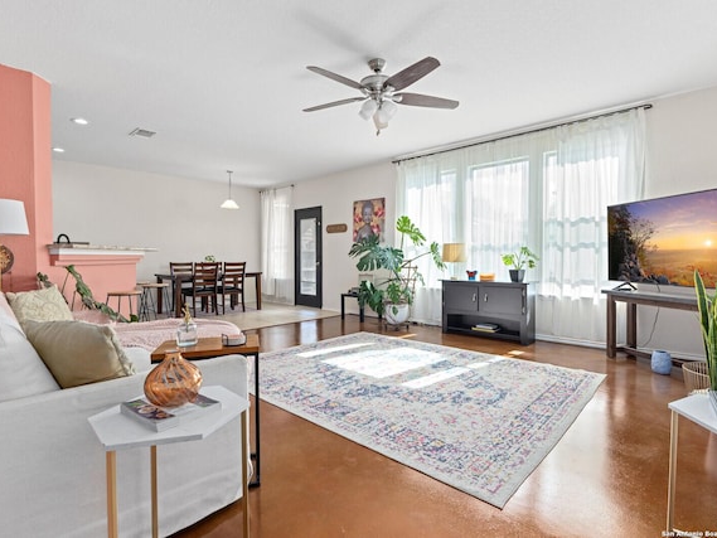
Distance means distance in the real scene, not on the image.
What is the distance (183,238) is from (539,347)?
650cm

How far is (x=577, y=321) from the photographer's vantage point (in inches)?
171

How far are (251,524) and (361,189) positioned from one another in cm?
576

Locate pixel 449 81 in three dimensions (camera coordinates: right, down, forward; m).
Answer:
(0.79, -1.63, 3.40)

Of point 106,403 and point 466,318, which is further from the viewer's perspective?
point 466,318

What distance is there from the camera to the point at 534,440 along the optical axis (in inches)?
84.3

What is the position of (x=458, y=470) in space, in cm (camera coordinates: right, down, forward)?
(47, 95, 185)

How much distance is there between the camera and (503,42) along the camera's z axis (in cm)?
276

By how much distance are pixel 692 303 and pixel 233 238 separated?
761cm

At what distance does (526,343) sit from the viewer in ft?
14.4

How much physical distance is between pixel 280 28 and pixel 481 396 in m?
2.88

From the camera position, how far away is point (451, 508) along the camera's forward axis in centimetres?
159

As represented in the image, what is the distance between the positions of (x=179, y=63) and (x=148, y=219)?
15.7 feet

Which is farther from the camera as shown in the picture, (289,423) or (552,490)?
(289,423)

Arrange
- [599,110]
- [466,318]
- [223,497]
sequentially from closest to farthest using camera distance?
[223,497]
[599,110]
[466,318]

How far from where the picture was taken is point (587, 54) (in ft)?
9.56

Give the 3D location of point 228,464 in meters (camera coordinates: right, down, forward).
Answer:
(-0.53, 0.80, 1.63)

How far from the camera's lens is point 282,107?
13.2 ft

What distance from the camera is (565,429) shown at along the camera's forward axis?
228 centimetres

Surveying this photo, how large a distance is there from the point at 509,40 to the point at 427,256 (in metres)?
3.30

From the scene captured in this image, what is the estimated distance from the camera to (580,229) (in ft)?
13.9

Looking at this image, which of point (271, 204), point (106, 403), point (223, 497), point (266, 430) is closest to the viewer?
point (106, 403)
